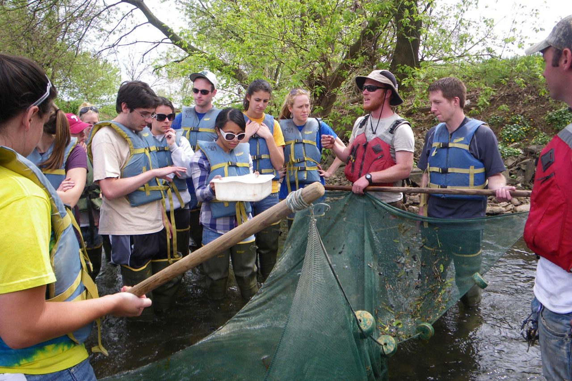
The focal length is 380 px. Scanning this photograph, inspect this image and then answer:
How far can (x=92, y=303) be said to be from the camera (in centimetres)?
135

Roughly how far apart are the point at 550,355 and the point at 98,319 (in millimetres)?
2082

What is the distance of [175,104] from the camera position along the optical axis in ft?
70.1

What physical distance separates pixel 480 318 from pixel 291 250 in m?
2.47

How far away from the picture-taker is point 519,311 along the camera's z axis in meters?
4.08

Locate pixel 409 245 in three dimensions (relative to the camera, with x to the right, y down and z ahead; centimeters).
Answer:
(99, 44, 305)

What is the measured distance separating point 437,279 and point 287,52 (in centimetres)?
719

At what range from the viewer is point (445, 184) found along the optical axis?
141 inches

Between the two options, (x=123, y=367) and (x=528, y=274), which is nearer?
(x=123, y=367)

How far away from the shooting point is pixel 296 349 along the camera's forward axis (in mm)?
1836

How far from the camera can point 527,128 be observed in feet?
31.6

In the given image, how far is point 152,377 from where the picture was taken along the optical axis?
7.03 ft

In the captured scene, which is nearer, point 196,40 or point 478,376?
point 478,376

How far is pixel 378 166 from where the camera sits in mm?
3607

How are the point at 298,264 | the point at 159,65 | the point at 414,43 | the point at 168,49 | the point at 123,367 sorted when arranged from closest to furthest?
the point at 298,264 → the point at 123,367 → the point at 414,43 → the point at 159,65 → the point at 168,49

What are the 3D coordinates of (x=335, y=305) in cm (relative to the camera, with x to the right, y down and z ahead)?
(25, 59, 196)

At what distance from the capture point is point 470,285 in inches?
120

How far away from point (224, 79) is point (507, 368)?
29.5ft

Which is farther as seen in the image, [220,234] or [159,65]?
[159,65]

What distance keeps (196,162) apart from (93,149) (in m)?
0.89

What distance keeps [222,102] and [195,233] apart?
18.0 ft

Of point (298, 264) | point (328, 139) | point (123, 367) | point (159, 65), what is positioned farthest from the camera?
point (159, 65)

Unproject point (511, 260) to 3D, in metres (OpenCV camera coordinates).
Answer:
(3.33, 1.03, 5.59)
